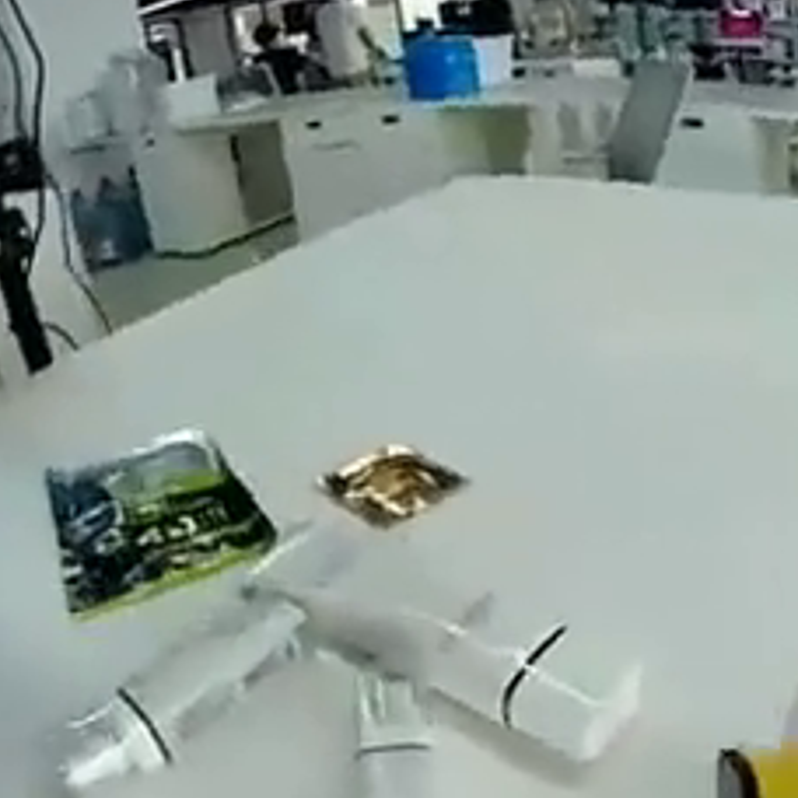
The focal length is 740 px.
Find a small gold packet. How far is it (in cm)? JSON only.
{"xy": [393, 481], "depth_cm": 41.2}
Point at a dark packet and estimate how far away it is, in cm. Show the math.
Location: (152, 523)
Edge pixels: (56, 548), (251, 490)
Size in pixels = √((251 - 56)² + (548 - 490)²) = 203 px
Actual size ≈ 12.0 cm
Distance = focal length × actual size / size in pixels = 740 × 12.0 / 203 = 43.7 cm
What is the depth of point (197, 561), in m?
0.376
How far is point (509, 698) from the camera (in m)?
0.243
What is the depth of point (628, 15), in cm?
433.3
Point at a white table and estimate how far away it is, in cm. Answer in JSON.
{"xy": [684, 355], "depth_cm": 48.9}
